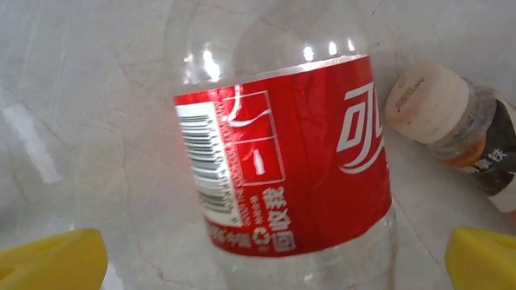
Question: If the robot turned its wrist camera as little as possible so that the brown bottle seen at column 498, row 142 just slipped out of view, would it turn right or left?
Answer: left

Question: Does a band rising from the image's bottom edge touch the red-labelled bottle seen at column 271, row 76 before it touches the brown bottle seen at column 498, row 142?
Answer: no

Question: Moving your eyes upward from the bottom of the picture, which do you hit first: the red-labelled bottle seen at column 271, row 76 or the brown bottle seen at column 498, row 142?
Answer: the brown bottle

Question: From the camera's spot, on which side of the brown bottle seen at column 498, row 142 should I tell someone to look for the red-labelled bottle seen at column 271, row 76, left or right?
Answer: left

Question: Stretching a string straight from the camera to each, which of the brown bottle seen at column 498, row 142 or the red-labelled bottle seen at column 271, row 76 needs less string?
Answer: the red-labelled bottle

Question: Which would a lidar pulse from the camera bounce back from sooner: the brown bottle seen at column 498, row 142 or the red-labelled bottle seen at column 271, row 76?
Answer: the red-labelled bottle

